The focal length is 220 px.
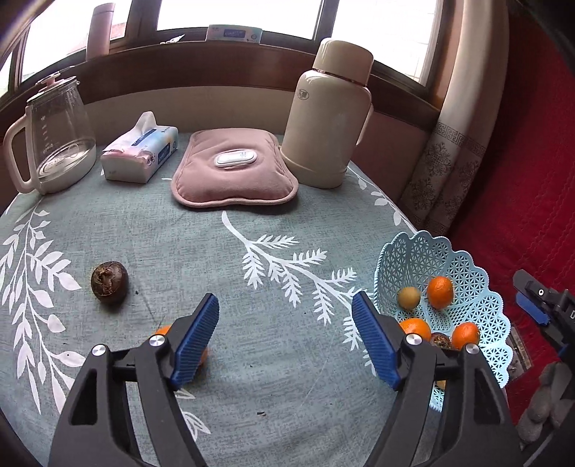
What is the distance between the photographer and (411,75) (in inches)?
24.28

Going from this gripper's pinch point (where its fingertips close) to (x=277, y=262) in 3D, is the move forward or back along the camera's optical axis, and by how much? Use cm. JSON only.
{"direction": "forward", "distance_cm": 9.5}

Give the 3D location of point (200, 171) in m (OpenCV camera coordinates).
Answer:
(-0.114, -0.089, 0.274)

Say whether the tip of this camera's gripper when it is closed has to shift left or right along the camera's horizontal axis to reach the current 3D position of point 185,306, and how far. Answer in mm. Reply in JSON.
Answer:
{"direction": "left", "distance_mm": 86}

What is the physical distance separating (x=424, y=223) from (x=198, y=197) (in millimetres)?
918

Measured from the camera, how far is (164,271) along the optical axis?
19.0cm

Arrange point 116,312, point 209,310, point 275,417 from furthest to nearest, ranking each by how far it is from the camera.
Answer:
point 116,312 > point 275,417 > point 209,310

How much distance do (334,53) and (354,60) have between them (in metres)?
0.031

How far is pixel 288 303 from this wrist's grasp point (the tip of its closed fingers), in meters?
0.071

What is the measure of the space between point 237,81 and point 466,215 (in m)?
1.013

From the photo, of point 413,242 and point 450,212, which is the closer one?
point 413,242

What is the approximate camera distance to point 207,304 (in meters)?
0.100

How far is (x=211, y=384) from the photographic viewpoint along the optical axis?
0.429 ft

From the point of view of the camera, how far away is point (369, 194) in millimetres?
369

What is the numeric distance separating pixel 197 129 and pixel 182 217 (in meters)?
0.339

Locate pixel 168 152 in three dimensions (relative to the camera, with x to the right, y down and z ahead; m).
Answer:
(-0.203, -0.148, 0.327)

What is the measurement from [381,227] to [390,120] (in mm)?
533

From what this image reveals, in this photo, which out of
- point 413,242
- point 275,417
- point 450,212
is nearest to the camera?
point 275,417

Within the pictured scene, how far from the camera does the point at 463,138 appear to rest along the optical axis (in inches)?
21.84

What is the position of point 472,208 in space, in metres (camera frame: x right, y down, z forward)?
(0.824, -0.124, 0.711)

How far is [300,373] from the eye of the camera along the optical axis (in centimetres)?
15.1

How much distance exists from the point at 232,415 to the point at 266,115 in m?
0.580

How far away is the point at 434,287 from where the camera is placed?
0.206m

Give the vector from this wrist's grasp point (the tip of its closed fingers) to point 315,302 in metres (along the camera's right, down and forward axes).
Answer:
(0.029, 0.027, 0.073)

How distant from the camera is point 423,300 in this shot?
224 mm

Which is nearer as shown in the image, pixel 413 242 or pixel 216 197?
pixel 413 242

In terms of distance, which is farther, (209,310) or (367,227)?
(367,227)
